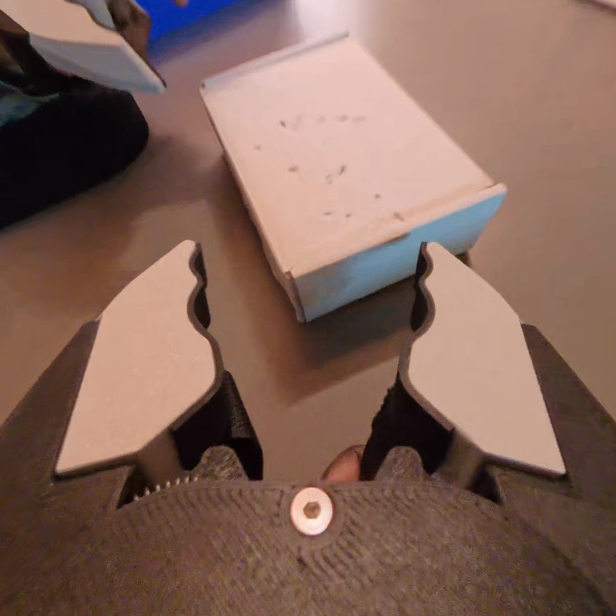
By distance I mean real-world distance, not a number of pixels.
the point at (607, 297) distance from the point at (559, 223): 1.9 inches
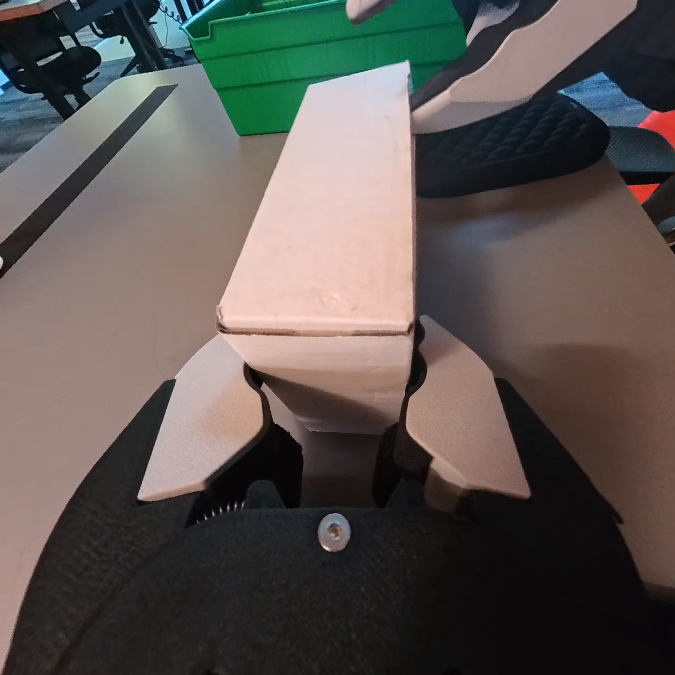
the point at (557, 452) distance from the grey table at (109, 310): 11.8 inches
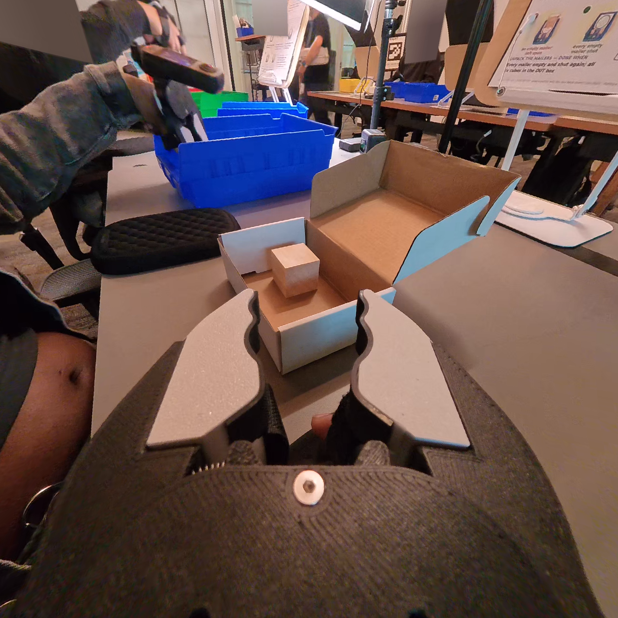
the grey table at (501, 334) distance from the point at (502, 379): 2.2 inches
